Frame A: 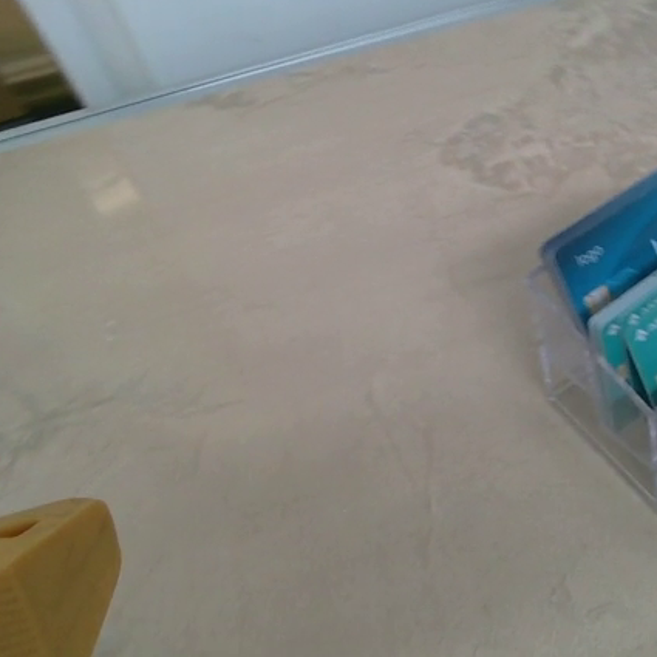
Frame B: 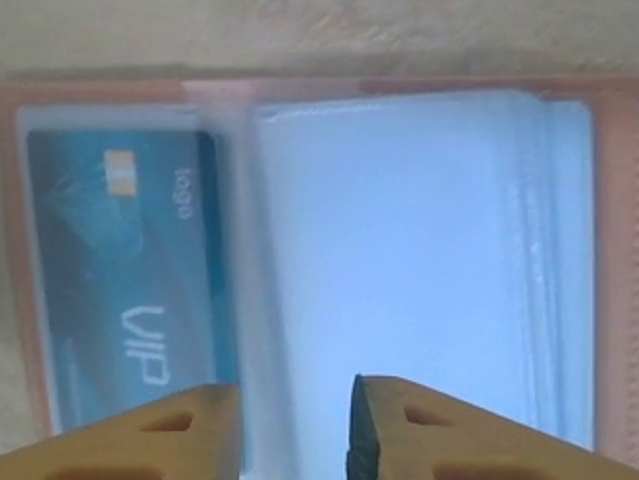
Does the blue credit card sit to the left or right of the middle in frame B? Left.
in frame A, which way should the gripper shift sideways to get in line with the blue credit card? Right.
